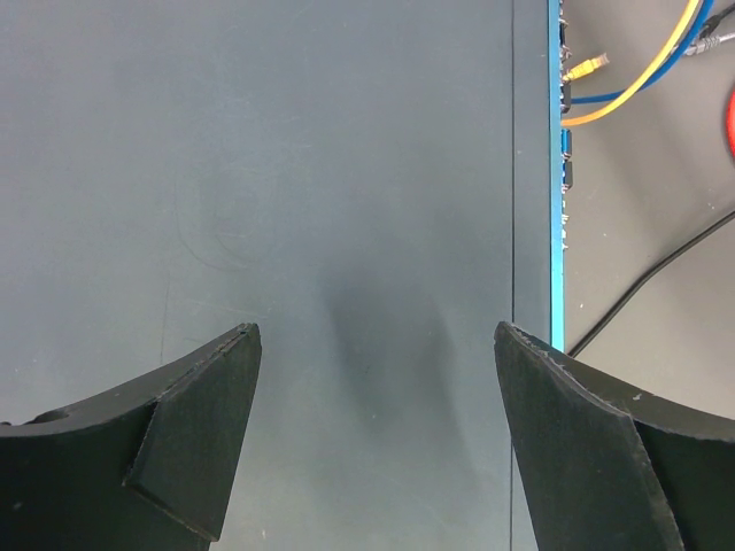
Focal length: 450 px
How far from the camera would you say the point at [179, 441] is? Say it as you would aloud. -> Eighty-nine millimetres
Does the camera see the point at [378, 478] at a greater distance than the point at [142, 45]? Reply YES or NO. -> NO
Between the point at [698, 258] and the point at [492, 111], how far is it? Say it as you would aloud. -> Three hundred ninety-one millimetres
